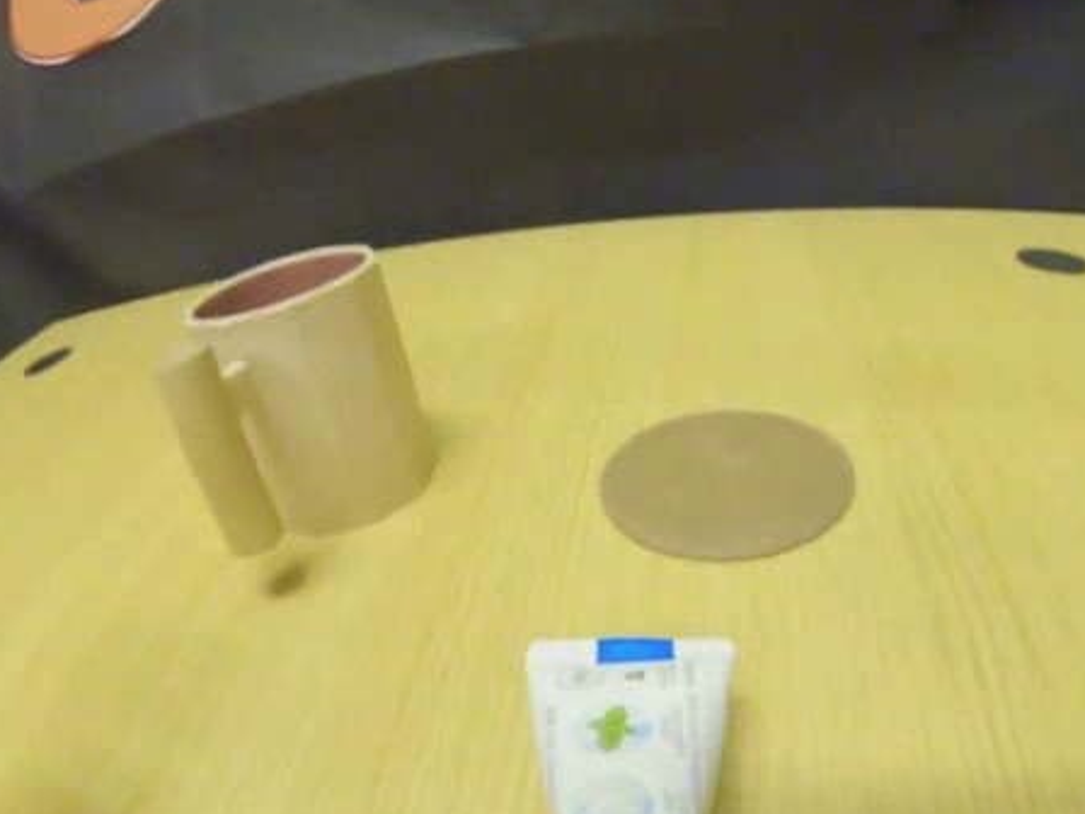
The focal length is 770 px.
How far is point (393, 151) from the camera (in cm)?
58.5
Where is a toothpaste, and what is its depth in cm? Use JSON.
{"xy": [628, 694], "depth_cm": 15.7}
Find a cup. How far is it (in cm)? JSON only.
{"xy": [284, 379], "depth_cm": 25.0}
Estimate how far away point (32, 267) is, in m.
0.69
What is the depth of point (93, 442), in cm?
40.5
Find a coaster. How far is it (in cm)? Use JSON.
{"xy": [725, 488], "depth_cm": 28.6}
